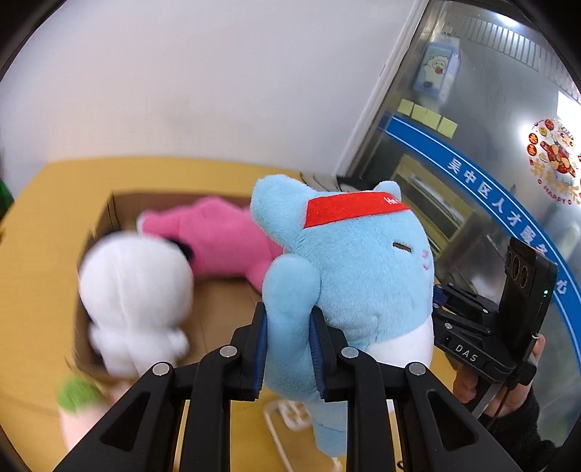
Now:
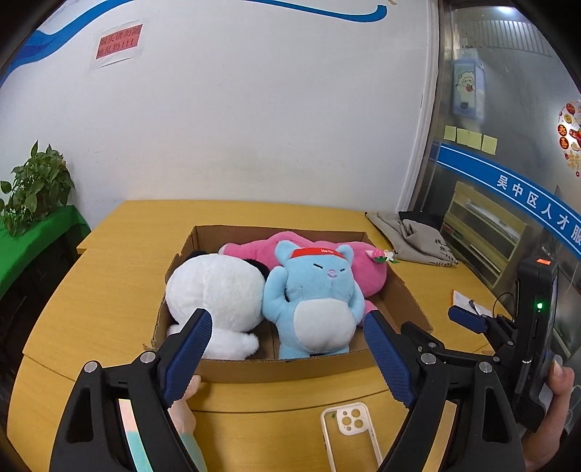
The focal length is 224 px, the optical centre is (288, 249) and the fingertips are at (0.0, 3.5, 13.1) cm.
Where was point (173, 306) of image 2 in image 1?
[88, 305]
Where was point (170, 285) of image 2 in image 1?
[82, 279]
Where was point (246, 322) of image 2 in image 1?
[171, 317]
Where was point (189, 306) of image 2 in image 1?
[104, 305]
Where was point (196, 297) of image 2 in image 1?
[111, 294]
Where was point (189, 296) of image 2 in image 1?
[102, 293]
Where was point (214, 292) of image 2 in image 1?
[130, 287]
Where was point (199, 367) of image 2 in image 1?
[129, 379]
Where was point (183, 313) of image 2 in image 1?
[100, 313]
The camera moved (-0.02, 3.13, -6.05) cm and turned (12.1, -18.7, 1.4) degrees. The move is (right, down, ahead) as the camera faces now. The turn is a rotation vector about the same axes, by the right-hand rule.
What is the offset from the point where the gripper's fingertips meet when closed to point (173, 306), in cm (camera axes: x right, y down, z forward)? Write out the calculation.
Match in image 1: (88, 305)
Lens distortion: too large to triangulate
Estimated depth ≈ 28.1 cm
Right of the camera ≈ -16.5 cm
Down from the camera ≈ 8.2 cm
From the fingertips = (right, down, depth) − fingertips = (-16.5, 8.2, 28.1) − (0.0, 3.5, 13.1) = (-16.5, 4.7, 15.0) cm
Between the fingers? no
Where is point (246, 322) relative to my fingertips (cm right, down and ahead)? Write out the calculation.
Match in image 1: (171, 317)
Lens distortion: too large to triangulate
Estimated depth ≈ 30.2 cm
Right of the camera ≈ -6.0 cm
Down from the camera ≈ 10.3 cm
From the fingertips = (right, down, depth) − fingertips = (-6.0, 10.3, 30.2) − (0.0, 3.5, 13.1) = (-6.0, 6.8, 17.1) cm
Between the fingers? no
